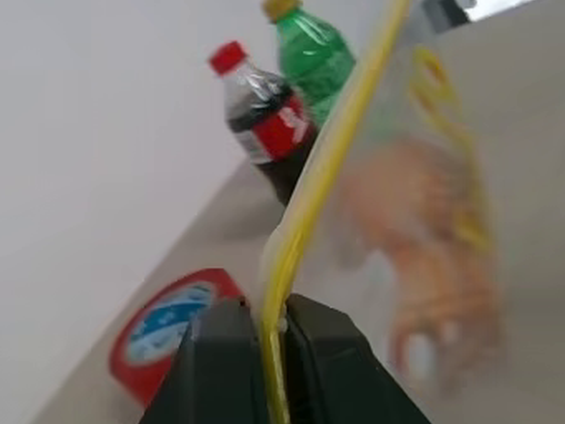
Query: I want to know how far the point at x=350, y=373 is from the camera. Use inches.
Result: about 2.9 inches
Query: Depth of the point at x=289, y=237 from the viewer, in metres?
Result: about 0.100 metres
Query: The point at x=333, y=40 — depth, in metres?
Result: about 0.531 metres
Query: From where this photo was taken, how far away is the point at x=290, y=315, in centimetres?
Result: about 8.8 centimetres
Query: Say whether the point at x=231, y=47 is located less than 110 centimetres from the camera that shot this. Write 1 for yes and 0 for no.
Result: 1
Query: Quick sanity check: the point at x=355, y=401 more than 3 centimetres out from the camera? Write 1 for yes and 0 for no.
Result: 1
